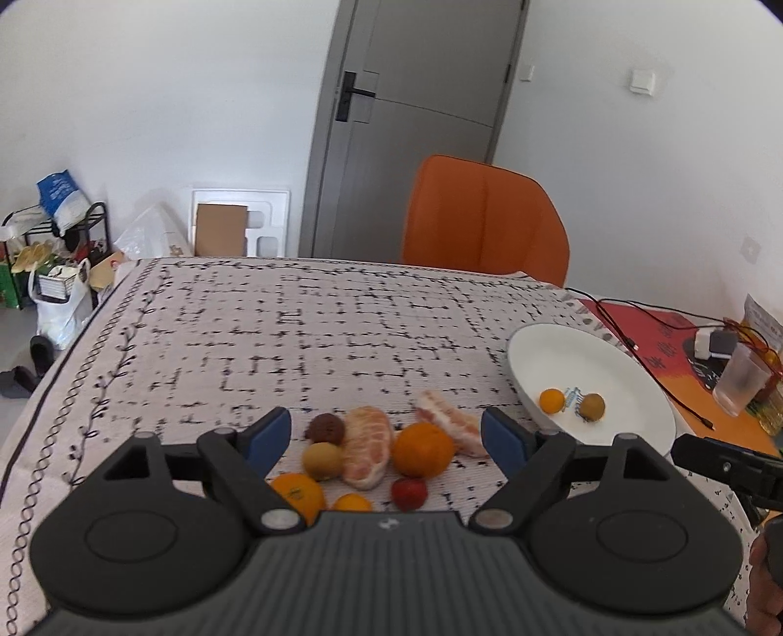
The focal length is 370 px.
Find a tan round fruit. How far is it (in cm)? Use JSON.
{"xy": [322, 460], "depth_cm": 21.8}
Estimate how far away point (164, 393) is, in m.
0.248
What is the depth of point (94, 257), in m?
1.271
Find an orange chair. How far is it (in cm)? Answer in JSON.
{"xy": [484, 220], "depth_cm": 84.8}
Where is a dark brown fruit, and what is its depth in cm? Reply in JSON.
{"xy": [325, 428], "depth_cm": 24.0}
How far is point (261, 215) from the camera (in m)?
1.564
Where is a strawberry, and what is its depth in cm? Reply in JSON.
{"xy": [408, 492], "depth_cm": 21.0}
